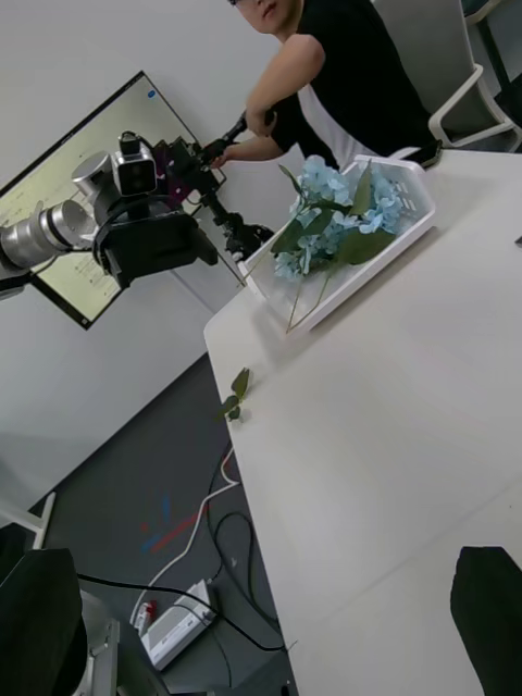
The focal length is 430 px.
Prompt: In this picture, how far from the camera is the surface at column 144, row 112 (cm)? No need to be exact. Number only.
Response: 206

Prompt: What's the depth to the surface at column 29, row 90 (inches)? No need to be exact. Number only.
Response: 79

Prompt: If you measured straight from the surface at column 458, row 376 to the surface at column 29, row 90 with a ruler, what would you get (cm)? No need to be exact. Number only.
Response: 236

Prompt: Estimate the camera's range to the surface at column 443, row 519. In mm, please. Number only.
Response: 443

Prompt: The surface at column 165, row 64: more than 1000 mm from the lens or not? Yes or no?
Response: Yes

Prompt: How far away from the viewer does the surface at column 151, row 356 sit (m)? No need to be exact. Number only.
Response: 2.78

